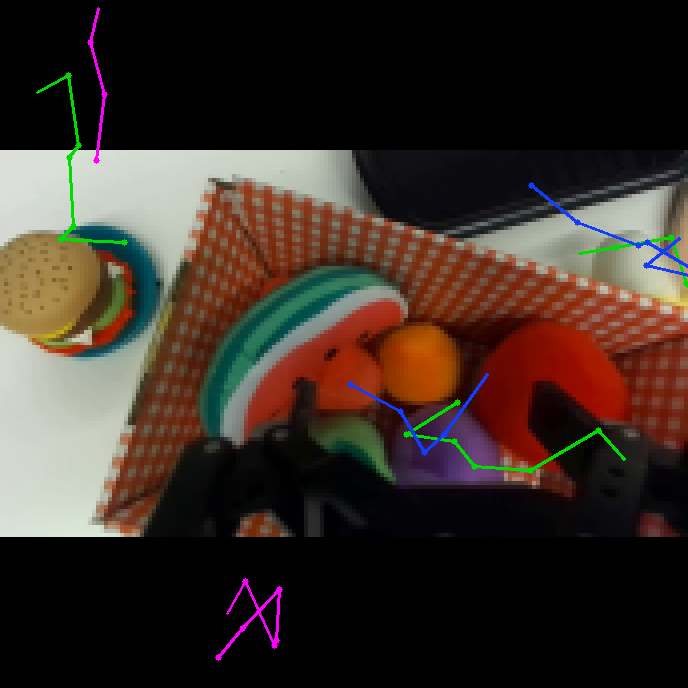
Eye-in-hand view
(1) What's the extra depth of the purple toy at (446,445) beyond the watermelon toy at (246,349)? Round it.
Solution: The purple toy at (446,445) sits 3 cm further back.
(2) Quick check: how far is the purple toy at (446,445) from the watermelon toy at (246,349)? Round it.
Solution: 12 cm
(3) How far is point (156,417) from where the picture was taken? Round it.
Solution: It's about 19 cm away.
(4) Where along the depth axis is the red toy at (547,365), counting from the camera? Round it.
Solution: 20 cm.
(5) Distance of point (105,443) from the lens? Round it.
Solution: Depth: 28 cm.
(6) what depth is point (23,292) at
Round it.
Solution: Point (23,292) sits about 22 cm away.
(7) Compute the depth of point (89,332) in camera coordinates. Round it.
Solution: 25 cm from the camera.
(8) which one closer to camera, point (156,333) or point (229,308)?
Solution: point (156,333)
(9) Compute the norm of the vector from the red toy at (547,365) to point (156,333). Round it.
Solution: Approximately 19 cm.
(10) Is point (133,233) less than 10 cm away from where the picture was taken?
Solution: no
